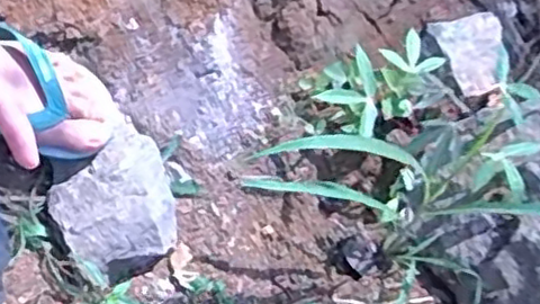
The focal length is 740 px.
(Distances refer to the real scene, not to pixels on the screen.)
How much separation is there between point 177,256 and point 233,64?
23.2 cm

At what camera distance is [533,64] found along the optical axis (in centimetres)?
94.4

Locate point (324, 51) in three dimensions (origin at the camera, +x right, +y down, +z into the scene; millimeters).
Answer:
(60, -115, 866)

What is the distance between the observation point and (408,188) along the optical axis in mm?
783

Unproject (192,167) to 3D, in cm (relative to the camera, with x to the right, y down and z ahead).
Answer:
(-8.1, 1.6, 76.8)

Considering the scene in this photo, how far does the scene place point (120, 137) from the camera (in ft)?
2.25

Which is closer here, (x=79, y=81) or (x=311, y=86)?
(x=79, y=81)

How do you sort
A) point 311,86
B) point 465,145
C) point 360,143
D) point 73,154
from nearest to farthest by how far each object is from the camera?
1. point 360,143
2. point 73,154
3. point 465,145
4. point 311,86

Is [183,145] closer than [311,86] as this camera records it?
Yes

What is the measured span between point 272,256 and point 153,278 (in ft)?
0.43

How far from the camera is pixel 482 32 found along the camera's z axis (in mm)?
876

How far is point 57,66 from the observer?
0.68 m

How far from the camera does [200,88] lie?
2.613 feet

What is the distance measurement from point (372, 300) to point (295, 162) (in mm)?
169

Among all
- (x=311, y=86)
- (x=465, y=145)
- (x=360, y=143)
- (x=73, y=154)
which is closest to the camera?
(x=360, y=143)

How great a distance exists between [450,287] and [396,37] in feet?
0.99

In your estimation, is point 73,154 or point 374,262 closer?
point 73,154

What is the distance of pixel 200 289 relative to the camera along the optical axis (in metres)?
0.70

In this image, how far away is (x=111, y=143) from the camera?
0.68 metres

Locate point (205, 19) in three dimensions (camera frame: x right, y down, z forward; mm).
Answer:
(-71, -142, 799)

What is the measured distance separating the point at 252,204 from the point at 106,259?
0.608 feet

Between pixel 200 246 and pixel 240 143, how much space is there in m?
0.13

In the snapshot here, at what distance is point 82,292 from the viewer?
24.59 inches
